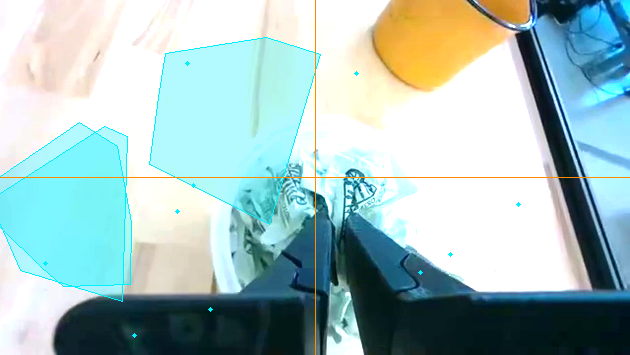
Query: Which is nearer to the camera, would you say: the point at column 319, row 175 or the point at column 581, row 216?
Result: The point at column 319, row 175.
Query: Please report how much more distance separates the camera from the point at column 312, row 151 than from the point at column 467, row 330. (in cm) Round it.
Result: 9 cm.
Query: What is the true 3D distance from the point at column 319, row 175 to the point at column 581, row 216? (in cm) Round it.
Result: 35 cm.
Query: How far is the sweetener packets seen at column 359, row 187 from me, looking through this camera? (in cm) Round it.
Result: 12 cm.
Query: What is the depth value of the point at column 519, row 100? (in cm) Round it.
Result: 39 cm.
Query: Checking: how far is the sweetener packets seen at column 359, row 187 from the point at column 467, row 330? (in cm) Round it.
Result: 9 cm.
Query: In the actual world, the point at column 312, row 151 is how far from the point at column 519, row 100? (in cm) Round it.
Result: 37 cm.
